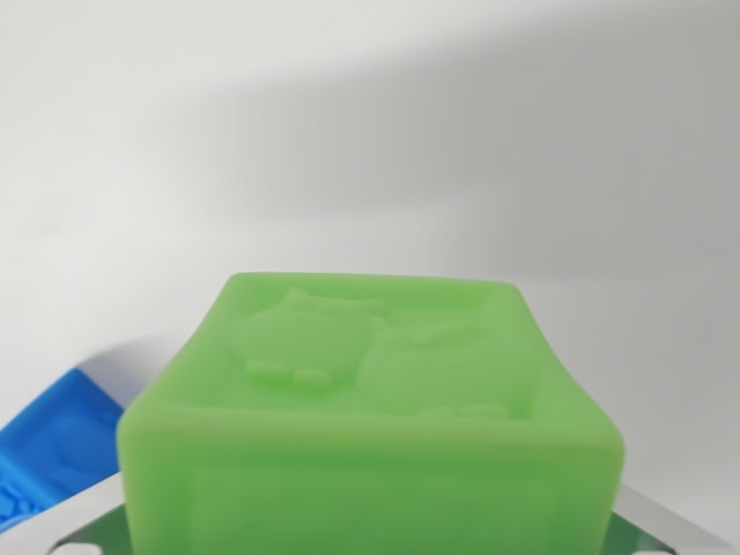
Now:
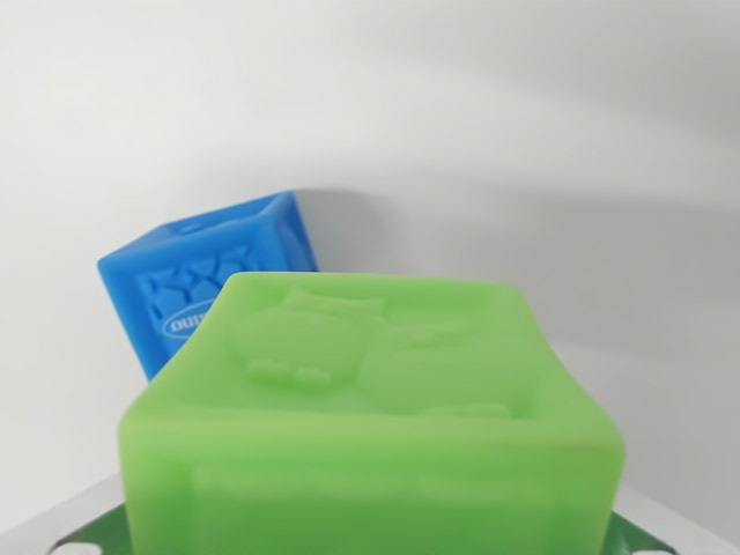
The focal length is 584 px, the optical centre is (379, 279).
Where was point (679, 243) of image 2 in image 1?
[461, 256]
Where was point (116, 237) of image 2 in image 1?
out of view
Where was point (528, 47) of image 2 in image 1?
[208, 148]
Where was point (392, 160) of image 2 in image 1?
[147, 302]
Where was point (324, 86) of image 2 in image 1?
[49, 266]
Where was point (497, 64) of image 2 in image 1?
[189, 175]
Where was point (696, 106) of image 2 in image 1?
[400, 124]
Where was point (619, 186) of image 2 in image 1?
[370, 231]
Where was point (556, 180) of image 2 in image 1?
[308, 252]
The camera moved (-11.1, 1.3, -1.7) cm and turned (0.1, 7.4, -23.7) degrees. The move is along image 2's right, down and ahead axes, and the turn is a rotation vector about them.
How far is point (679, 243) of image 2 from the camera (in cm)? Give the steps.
Same point in image 1: (461, 256)
Lens distortion: small
With the camera's turn undone = (461, 256) rotated by (-0.1, -7.4, 23.7) degrees = (389, 276)
Disparity in x = 389 - 679 = -290 px
Pixels from centre = 389 - 379 = 10 px
Depth = (focal length * move right - pixels from centre * move ahead) / disparity = (584 * (-11.1) - 10 * (-1.7)) / (-290) = (-6482.4 - (-17)) / (-290) = -6465.4 / (-290) = 22.3 cm
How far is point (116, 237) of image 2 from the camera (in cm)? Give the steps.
Same point in image 1: out of view, so can't triangulate
Depth: about 22.6 cm
